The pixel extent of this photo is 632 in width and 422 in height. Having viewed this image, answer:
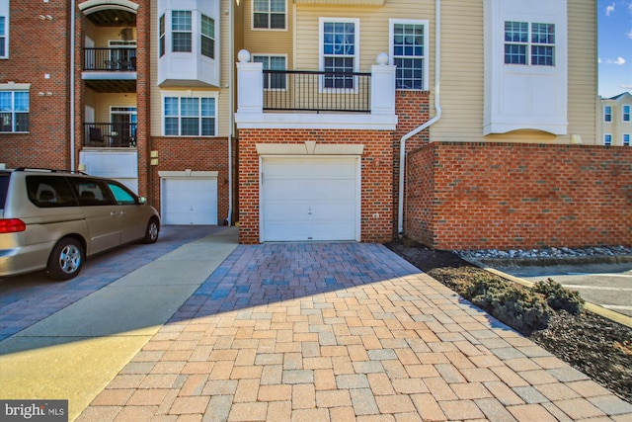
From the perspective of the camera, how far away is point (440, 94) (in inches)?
349

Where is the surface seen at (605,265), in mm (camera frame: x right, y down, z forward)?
(5644, 1058, 6086)

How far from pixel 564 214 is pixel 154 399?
8.33 metres

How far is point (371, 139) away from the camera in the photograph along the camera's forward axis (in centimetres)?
785

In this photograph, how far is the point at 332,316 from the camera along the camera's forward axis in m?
3.52

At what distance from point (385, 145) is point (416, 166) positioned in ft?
3.04

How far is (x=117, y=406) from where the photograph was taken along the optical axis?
83.0 inches

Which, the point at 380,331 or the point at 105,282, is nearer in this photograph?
the point at 380,331

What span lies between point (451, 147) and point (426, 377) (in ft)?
18.1

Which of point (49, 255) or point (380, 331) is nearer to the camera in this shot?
point (380, 331)

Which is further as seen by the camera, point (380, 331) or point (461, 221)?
point (461, 221)

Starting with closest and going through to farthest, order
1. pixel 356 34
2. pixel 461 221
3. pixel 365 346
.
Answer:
pixel 365 346 → pixel 461 221 → pixel 356 34

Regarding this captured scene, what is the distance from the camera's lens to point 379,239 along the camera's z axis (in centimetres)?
796

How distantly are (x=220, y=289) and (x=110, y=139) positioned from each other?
1331 cm

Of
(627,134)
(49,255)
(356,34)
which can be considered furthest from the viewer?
(627,134)

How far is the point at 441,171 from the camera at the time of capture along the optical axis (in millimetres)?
6785

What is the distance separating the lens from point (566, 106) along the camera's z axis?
8945 mm

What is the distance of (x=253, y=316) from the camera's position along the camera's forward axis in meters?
3.52

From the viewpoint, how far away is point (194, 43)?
40.5ft

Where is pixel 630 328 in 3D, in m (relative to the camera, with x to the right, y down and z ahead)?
(3.12, 1.17, 3.10)

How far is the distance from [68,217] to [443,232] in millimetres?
7010

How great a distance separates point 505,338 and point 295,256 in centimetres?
412

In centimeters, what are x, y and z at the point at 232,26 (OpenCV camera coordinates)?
(-354, -784, 1327)
